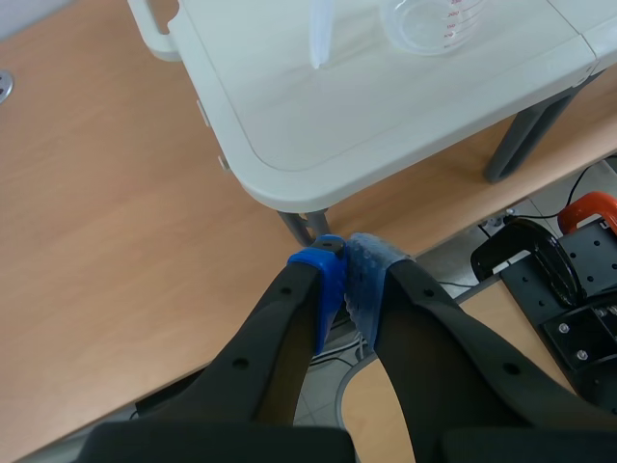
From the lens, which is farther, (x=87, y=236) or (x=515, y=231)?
(x=87, y=236)

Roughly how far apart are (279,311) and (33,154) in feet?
2.282

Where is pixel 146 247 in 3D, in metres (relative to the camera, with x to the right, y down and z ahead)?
(-0.232, 0.012, 0.530)

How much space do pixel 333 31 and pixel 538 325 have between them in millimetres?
369

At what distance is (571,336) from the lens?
15.62 inches

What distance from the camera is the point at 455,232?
0.477 m

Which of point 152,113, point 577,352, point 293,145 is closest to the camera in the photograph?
point 293,145

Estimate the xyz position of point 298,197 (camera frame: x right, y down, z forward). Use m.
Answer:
(-0.009, -0.030, 0.272)

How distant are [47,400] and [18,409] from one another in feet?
0.134

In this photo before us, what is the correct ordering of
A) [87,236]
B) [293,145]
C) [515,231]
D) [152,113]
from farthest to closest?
[152,113], [87,236], [515,231], [293,145]

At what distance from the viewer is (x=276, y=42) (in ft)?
1.012

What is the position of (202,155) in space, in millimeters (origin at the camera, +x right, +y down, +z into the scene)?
(-160, -122, 558)

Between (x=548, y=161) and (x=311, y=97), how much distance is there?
35.2cm

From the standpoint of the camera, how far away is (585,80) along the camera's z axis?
0.978 feet

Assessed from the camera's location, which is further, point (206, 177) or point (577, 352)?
point (206, 177)

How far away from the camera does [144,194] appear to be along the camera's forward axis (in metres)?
0.554

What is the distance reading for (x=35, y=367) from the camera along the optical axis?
50.3 centimetres

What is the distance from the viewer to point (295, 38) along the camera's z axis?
0.308 metres

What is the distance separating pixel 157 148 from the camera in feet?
1.878

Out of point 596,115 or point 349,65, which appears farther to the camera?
point 596,115

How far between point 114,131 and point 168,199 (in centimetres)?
15.9

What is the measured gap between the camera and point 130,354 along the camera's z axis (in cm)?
49.0

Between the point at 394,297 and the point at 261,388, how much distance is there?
0.048 metres
